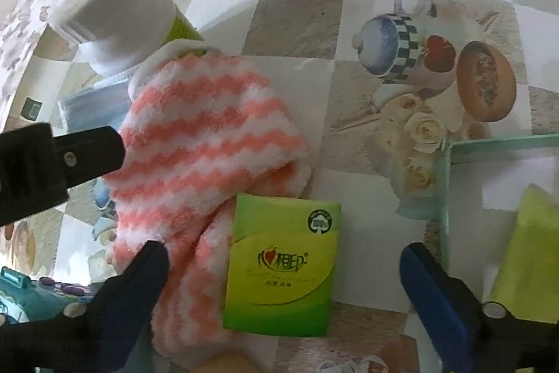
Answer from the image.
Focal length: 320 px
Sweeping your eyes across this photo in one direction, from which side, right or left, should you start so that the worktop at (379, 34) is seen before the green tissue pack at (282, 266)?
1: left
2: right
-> 2
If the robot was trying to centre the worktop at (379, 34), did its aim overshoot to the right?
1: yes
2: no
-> 2
